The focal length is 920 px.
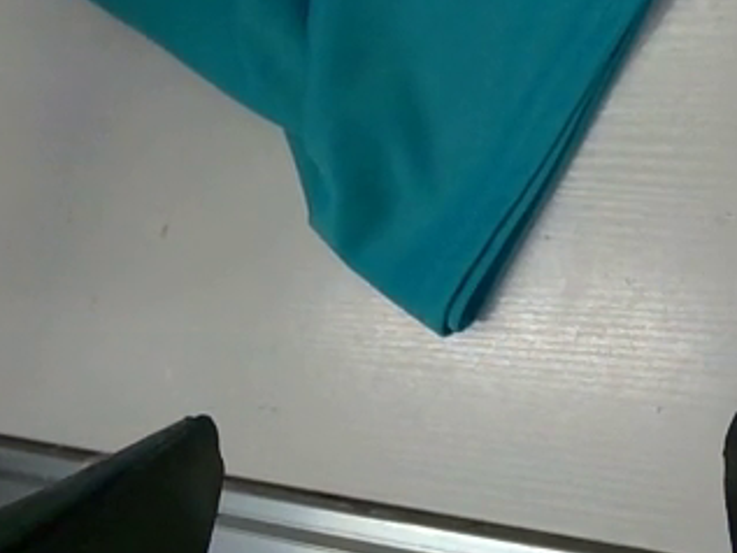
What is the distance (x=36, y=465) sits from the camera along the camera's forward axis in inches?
19.03

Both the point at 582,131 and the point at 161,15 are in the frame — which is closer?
the point at 582,131

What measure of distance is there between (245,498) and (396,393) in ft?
0.326

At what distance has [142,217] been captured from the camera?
1.366 feet

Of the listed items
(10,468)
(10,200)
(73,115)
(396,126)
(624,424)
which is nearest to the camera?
(624,424)

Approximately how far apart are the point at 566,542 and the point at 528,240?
0.113 m

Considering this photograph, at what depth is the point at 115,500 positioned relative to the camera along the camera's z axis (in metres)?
0.113

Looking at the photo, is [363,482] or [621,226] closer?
[621,226]

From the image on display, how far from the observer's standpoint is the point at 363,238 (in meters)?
0.348

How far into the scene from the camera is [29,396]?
48.2 cm

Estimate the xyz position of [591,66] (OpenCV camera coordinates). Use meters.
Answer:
(0.072, -0.068, 0.291)

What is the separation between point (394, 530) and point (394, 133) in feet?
0.520

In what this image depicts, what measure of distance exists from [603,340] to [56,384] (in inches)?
11.15

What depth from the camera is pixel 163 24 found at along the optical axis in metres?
0.381

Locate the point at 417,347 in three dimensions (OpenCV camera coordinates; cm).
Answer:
(1.9, 2.7, 34.9)

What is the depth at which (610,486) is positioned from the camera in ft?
1.029

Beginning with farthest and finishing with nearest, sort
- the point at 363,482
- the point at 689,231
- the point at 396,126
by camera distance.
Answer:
the point at 363,482, the point at 396,126, the point at 689,231

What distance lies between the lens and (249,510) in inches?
16.17

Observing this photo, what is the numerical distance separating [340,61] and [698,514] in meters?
0.205

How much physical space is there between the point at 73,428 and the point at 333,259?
7.29 inches

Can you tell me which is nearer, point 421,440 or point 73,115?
point 421,440

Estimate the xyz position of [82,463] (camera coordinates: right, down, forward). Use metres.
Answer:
(-0.138, 0.092, 0.464)

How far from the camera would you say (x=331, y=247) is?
1.172ft
